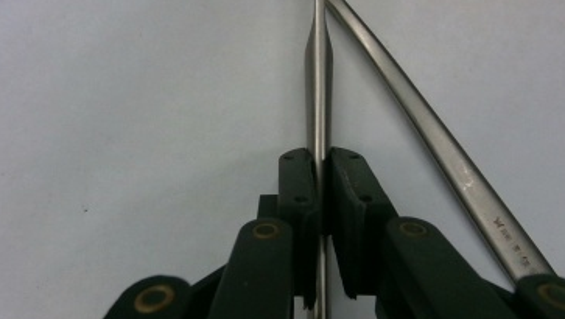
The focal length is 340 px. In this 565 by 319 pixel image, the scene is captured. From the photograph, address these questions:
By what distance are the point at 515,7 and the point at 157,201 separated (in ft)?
0.445

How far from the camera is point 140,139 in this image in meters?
0.111

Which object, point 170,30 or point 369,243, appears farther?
point 170,30

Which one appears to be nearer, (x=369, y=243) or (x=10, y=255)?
(x=369, y=243)

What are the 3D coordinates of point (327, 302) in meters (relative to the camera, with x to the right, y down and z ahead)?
(0.013, 0.040, 0.095)

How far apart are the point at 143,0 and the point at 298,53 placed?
54 mm

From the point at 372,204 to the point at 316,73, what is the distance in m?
0.052

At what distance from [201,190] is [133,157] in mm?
25

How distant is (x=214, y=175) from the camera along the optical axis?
11.1 cm

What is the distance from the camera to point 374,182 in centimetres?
7.7

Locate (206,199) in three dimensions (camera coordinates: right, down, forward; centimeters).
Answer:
(-2.5, 1.3, 11.1)

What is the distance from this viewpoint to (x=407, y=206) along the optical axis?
111mm

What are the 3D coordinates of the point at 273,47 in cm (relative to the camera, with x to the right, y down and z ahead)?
(-0.3, -3.7, 11.1)

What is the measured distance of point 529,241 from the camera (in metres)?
0.110

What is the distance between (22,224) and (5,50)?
0.187ft

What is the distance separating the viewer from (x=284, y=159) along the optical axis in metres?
0.093

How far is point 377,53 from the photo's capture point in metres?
0.109

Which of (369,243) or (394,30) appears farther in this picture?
(394,30)

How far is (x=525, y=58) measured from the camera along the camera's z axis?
110 millimetres

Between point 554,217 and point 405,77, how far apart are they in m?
0.069

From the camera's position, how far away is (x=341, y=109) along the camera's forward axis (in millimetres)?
109
